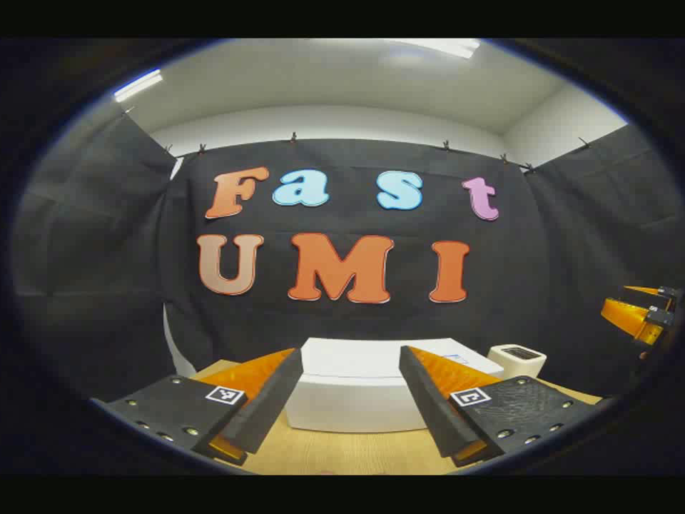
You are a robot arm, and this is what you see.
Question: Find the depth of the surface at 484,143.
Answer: Close to 1.55 m.

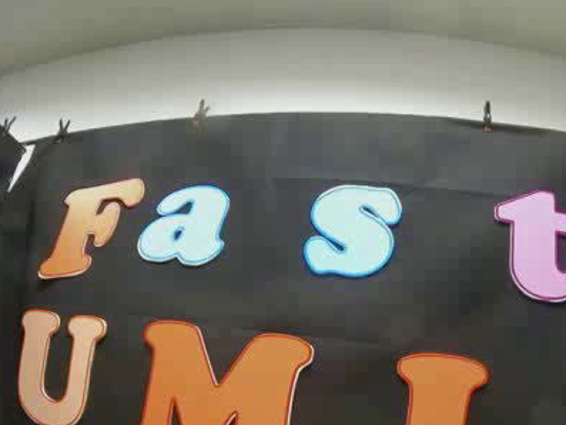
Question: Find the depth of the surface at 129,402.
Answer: Close to 0.81 m.

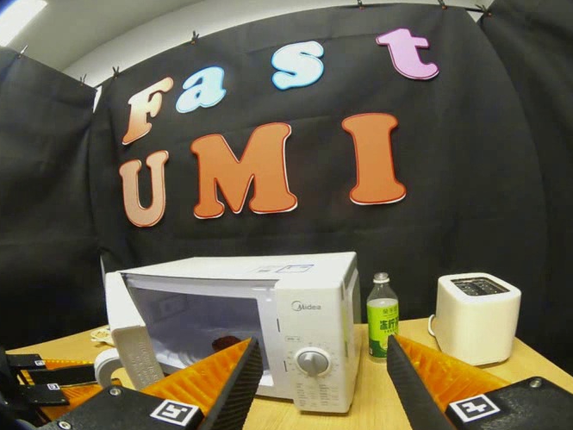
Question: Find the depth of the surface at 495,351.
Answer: Close to 0.29 m.

